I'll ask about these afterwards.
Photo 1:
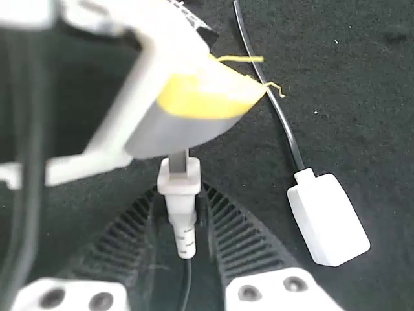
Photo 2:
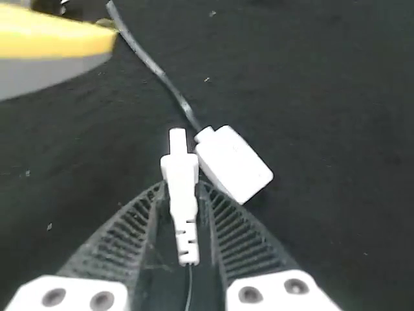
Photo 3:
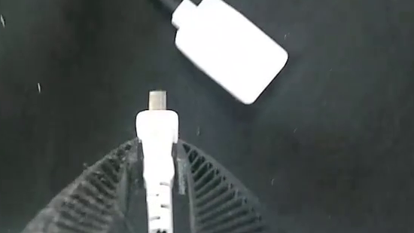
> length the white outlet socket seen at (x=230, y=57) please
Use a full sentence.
Based on the photo, the length of the white outlet socket seen at (x=230, y=57) is estimated at 2.2 in.
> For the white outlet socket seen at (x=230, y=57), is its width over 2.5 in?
no
